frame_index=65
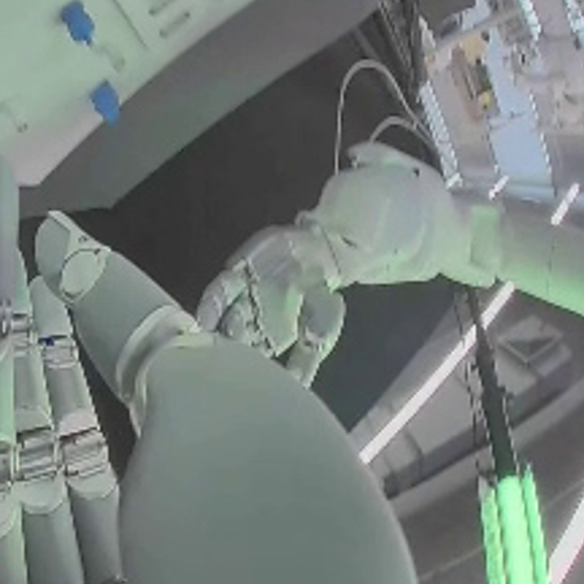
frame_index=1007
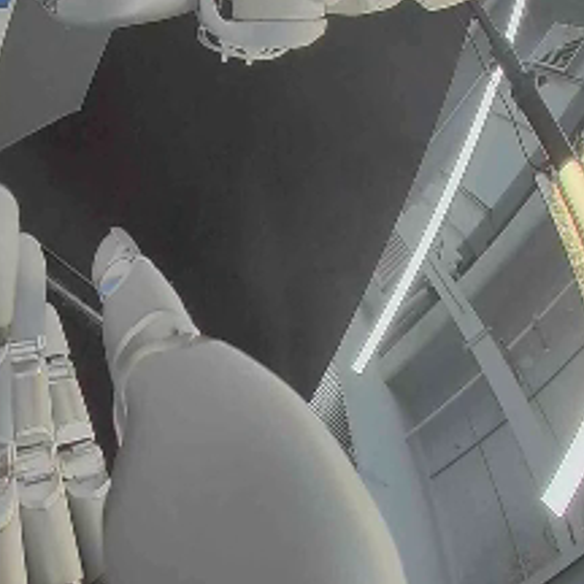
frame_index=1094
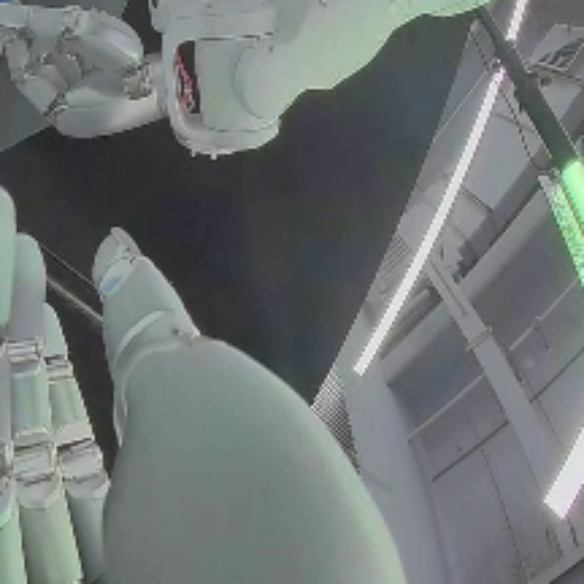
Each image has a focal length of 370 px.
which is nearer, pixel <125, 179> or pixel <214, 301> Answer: pixel <125, 179>
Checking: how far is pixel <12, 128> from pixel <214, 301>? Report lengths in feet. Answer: approximately 3 feet
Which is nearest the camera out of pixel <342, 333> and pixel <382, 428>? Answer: pixel <342, 333>
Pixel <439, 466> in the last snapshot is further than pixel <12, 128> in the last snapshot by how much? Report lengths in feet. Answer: approximately 7 feet
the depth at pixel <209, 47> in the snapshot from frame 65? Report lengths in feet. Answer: approximately 1 foot
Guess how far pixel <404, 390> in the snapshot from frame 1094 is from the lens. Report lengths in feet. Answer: approximately 10 feet
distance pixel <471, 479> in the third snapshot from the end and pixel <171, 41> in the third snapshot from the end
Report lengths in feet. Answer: approximately 12 feet
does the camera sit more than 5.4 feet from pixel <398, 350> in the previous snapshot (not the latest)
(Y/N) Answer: Y
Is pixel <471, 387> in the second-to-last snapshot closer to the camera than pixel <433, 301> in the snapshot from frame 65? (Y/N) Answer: N
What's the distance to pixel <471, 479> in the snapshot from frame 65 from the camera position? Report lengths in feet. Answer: approximately 10 feet
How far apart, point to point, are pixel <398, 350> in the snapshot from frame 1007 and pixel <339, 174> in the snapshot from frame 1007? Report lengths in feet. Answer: approximately 7 feet
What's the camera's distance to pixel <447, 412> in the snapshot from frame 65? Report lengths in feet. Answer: approximately 11 feet
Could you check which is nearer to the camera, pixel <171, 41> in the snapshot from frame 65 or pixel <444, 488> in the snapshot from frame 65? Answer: pixel <171, 41> in the snapshot from frame 65
